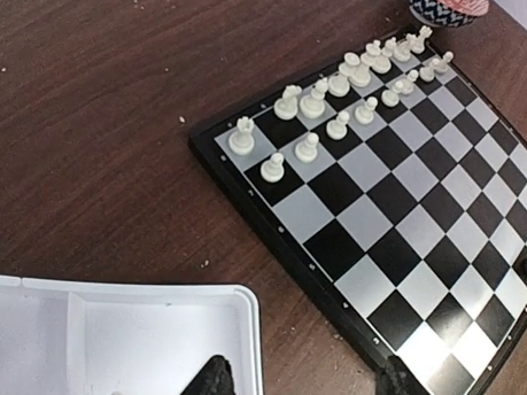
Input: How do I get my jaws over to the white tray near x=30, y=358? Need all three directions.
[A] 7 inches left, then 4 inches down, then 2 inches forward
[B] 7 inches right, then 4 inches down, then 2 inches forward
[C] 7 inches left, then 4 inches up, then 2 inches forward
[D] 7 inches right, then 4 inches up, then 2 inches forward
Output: A
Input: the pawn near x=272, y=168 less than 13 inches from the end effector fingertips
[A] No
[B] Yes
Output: B
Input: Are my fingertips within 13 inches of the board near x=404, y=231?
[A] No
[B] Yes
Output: B
